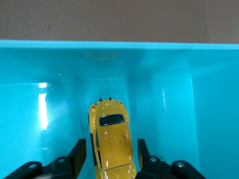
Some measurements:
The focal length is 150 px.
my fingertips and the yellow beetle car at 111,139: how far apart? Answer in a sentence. The straight-line distance between the gripper tips and the yellow beetle car at 111,139 is 0.030 meters.
